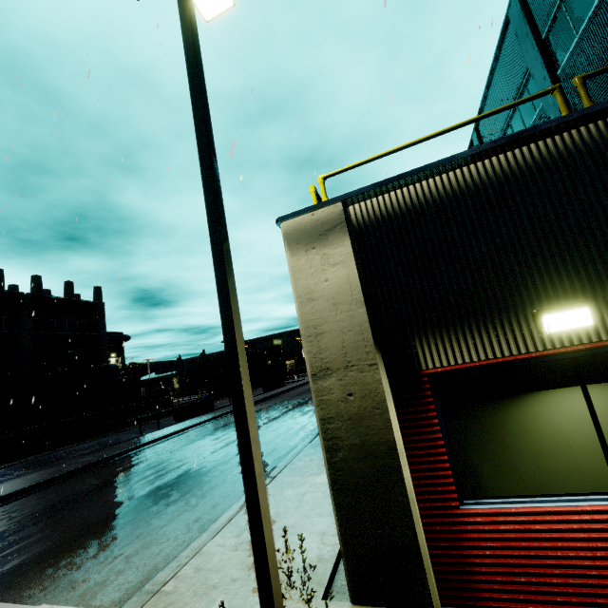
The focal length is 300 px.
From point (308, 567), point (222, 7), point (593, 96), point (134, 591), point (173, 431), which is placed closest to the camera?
point (308, 567)

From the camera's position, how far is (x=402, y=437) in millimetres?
3766

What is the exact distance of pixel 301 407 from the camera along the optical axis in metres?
22.2

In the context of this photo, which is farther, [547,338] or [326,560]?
[326,560]

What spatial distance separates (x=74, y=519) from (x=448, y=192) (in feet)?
40.2

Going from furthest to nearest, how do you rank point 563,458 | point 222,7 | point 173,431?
1. point 173,431
2. point 222,7
3. point 563,458

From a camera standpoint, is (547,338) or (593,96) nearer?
(547,338)

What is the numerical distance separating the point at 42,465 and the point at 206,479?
1732cm

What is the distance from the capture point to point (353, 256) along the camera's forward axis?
4.03 meters

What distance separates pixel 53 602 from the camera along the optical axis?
5074 millimetres

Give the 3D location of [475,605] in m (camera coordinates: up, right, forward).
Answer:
(-3.30, 1.88, 3.33)

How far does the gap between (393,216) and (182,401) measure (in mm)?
64930

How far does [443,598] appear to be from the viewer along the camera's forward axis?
3.43m

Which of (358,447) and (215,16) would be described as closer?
(358,447)

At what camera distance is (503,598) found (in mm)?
3254

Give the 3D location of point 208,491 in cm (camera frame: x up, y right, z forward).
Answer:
(-544, -277, 882)

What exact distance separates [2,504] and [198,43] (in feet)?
53.8

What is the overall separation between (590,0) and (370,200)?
36.5ft

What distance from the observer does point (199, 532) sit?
652cm

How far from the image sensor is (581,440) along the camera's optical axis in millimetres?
3283

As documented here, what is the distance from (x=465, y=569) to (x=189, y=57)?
743 centimetres

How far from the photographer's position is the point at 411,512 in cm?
345

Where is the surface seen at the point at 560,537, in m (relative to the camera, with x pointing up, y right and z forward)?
(-2.42, 2.66, 3.15)
